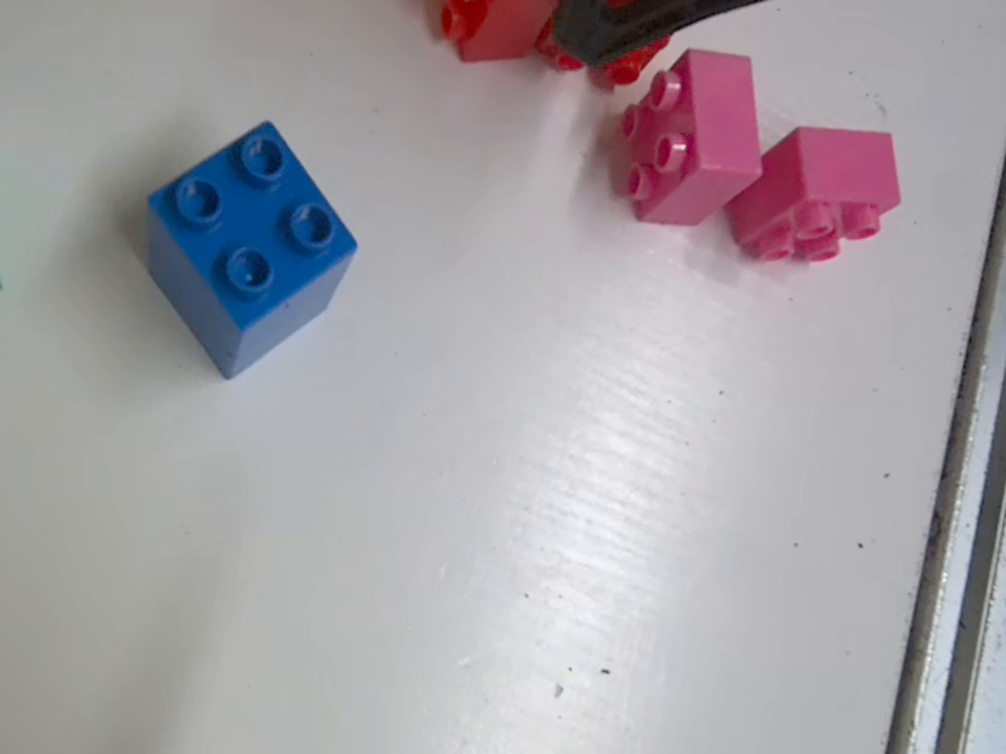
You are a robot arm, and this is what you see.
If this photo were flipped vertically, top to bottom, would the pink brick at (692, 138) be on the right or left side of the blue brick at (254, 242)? Right
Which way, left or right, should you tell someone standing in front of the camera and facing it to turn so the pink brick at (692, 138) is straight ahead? Left
